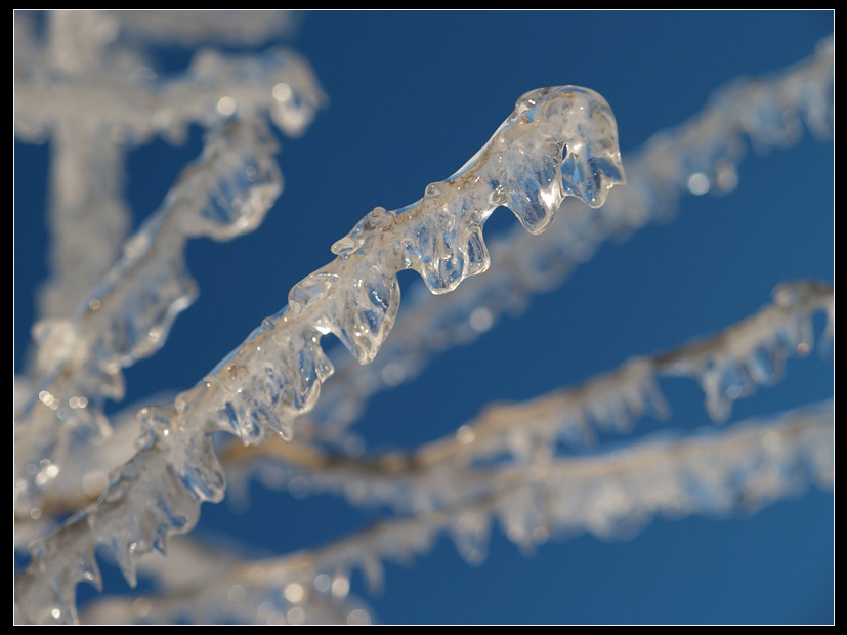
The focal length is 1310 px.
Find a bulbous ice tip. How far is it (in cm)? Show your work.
Pixel: (580, 136)
Endpoints: (549, 87), (608, 189)
Span in the image = sqrt((608 - 549)^2 + (189 - 87)^2) = 118 px
Physical span: about 2.1 cm
Depth = focal length * physical span / span in the image = 1310 * 2.1 / 118 = 23.3 cm
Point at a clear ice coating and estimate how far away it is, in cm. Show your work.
Pixel: (341, 312)
Endpoints: (17, 595), (603, 99)
Span in the image = sqrt((603 - 17)^2 + (595 - 99)^2) = 768 px
Physical span: about 14.1 cm
Depth = focal length * physical span / span in the image = 1310 * 14.1 / 768 = 24.1 cm
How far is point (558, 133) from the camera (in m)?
0.230
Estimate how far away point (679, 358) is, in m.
0.337
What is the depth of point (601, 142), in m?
0.230
